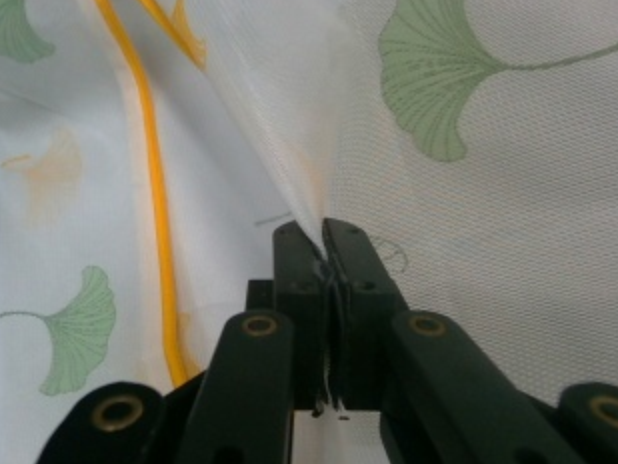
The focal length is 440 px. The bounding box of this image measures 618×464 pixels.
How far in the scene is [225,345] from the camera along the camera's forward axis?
0.066 m

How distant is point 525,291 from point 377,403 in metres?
0.122

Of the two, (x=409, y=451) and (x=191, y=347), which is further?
(x=191, y=347)

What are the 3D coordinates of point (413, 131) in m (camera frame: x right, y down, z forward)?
(0.048, -0.047, 0.205)

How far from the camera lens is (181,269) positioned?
0.192 metres

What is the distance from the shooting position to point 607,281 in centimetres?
17.6

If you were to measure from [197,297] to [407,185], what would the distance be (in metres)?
0.105

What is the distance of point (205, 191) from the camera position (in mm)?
205

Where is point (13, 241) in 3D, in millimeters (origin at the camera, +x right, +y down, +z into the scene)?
(-146, 4, 203)

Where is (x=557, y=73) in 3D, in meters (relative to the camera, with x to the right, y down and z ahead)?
(0.115, -0.074, 0.210)

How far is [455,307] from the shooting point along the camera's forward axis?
0.583ft

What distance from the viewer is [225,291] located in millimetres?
187

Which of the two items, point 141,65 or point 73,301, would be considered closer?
point 73,301

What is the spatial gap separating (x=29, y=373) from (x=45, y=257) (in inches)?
2.09

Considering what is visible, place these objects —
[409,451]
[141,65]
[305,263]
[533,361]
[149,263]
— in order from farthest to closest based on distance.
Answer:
1. [141,65]
2. [149,263]
3. [533,361]
4. [305,263]
5. [409,451]

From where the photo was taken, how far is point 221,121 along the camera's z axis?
21.5 cm

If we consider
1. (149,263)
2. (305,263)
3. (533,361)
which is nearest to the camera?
(305,263)

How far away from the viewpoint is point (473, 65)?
214 mm

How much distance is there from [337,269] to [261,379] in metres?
0.033

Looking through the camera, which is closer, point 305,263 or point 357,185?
point 305,263

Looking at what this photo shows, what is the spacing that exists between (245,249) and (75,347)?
0.278 feet

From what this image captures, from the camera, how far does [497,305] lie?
177mm

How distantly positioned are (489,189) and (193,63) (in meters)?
0.158
